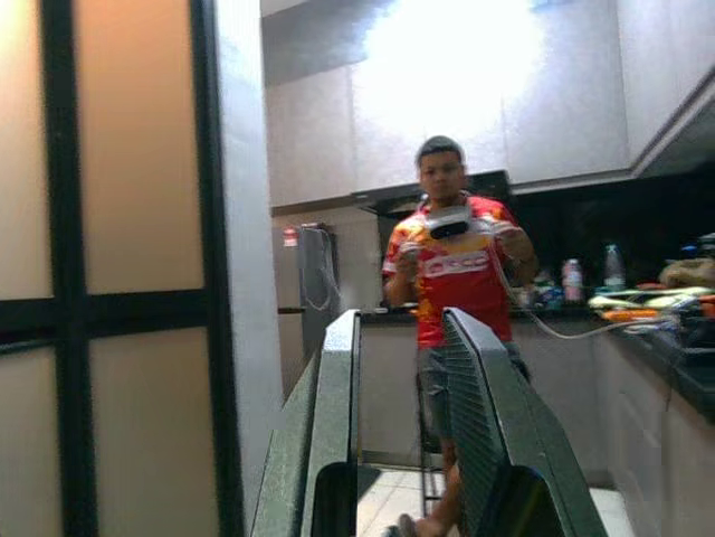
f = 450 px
the person at <457, 280> depth estimate (centimeters) = 150
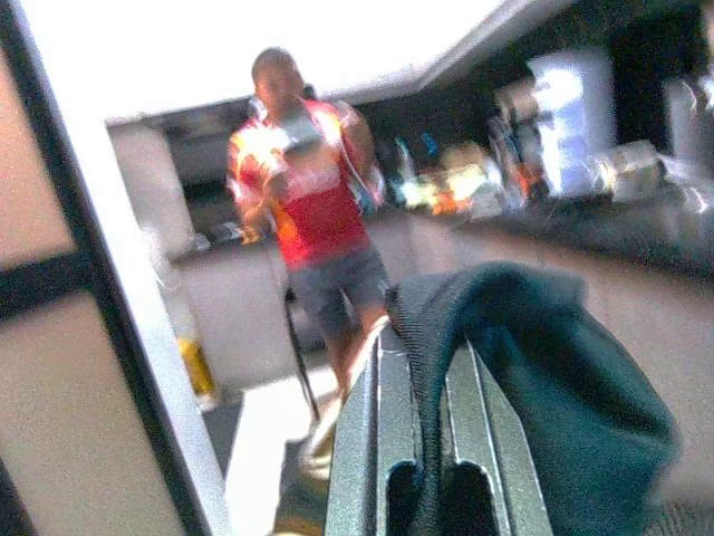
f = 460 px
the point at <289, 75> depth estimate (centimeters) = 147
